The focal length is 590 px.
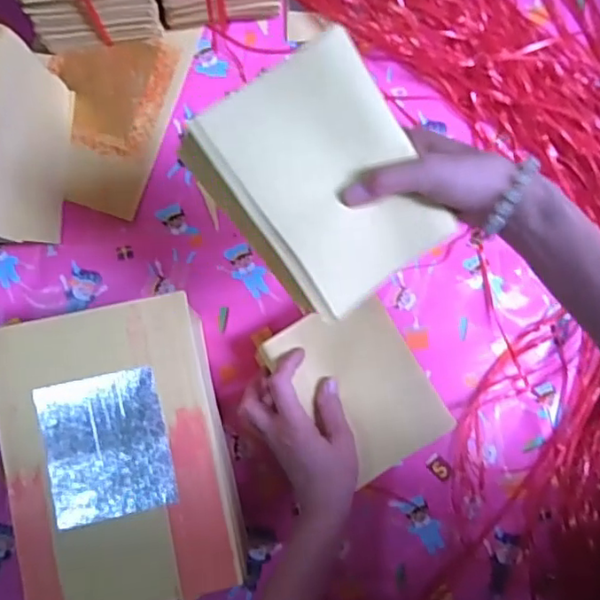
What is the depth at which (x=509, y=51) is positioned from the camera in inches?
24.23

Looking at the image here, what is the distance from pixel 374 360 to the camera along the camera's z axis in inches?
21.25

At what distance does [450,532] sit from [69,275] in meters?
0.462

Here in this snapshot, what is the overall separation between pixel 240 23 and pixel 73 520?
0.508 meters

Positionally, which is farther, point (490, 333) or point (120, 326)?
point (490, 333)

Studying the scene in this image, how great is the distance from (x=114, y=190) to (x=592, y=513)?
0.576 metres

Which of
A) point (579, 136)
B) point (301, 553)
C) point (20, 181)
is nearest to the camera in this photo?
point (301, 553)

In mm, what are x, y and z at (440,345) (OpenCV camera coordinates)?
(147, 47, 611)

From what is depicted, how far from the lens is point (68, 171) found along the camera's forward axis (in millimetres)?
604

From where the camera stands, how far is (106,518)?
44.6 centimetres

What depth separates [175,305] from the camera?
0.467m

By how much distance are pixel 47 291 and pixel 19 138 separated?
153 mm

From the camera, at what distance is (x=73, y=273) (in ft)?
1.965

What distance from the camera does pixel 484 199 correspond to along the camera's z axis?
385 mm

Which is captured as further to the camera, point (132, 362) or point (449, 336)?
point (449, 336)

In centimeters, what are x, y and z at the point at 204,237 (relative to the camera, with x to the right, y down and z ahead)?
(-9.8, -6.5, 61.3)

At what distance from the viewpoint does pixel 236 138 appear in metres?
0.374

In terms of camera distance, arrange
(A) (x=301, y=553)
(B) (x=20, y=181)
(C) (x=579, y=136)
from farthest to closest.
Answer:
(C) (x=579, y=136), (B) (x=20, y=181), (A) (x=301, y=553)

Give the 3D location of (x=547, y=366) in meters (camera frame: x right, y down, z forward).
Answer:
(0.259, 0.069, 0.607)

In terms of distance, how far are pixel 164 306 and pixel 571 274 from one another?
29.6 cm

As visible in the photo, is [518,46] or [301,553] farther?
[518,46]

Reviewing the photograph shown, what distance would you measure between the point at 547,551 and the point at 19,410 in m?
0.510

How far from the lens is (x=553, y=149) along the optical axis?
60.9 centimetres
